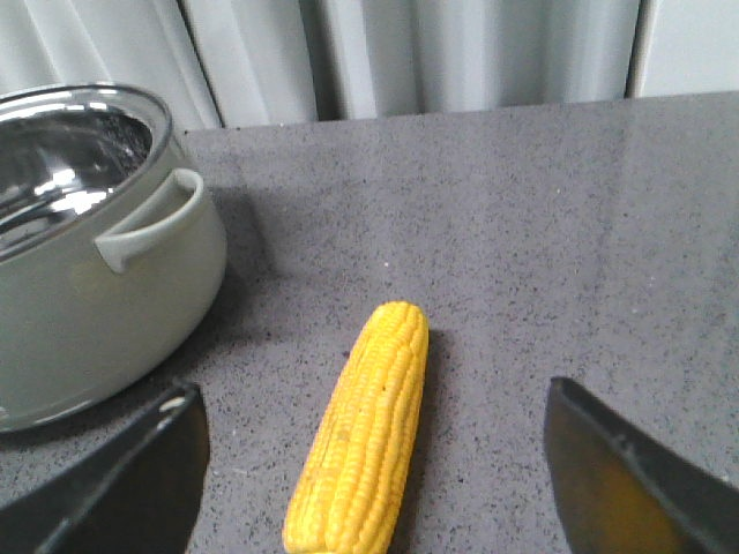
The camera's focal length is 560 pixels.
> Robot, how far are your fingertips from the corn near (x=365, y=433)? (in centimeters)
approx 16.7 cm
